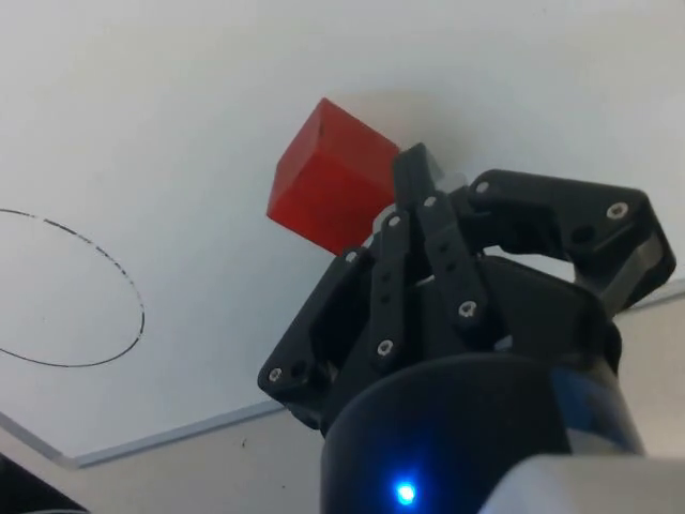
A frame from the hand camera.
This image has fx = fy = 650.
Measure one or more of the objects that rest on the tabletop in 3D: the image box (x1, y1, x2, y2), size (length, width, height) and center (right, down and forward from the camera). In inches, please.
- red cube: [268, 99, 399, 255]; [1.9, 1.9, 2.5]; [-0.1, -1.8, 12.8] in

